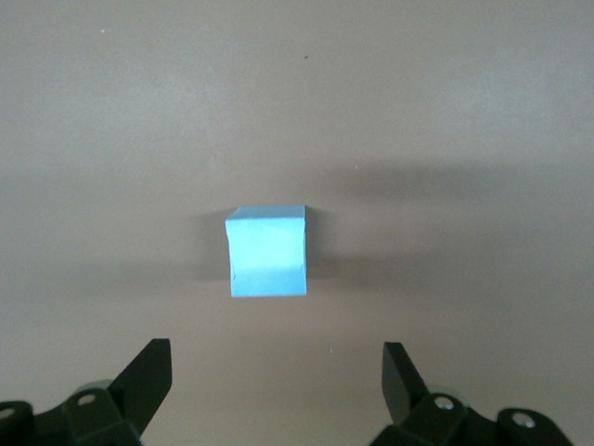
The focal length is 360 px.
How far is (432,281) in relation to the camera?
342 millimetres

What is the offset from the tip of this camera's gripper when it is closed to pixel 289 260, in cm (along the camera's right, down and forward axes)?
(0.2, -3.7, 10.6)

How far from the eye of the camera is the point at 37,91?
304 millimetres

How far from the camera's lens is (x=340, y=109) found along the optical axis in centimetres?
31.0

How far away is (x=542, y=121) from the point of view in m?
0.313

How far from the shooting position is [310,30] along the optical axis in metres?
0.296

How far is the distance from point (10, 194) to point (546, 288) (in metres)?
0.508

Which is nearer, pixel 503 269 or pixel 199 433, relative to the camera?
pixel 503 269

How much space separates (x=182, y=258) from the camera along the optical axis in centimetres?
33.5

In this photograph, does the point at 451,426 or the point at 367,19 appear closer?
the point at 451,426

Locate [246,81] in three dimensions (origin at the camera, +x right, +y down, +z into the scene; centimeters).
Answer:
(-4.5, -12.4, 30.4)

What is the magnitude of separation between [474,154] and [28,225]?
410mm

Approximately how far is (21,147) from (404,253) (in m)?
0.356

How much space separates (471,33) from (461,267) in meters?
0.204

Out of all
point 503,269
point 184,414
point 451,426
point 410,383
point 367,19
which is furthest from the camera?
point 184,414

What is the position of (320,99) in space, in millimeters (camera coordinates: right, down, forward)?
(18, -109, 308)

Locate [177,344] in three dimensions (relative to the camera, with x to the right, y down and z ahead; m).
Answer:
(-0.120, 0.116, 0.353)

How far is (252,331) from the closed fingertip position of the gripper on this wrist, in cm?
19.4

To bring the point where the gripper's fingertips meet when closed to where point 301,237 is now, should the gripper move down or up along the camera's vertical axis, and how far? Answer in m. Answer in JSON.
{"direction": "up", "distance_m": 0.055}

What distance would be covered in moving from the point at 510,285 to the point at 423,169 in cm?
14.4

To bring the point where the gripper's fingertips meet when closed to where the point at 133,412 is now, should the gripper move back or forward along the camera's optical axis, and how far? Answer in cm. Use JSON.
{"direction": "back", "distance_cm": 4.6}

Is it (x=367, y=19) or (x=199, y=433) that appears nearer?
(x=367, y=19)

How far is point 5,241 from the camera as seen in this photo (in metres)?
0.330

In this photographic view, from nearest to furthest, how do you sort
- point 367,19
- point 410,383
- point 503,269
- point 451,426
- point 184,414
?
point 451,426 < point 410,383 < point 367,19 < point 503,269 < point 184,414

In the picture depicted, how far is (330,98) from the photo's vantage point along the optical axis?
30.8 cm

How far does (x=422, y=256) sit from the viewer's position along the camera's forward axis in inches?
13.28

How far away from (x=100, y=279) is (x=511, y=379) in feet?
1.379
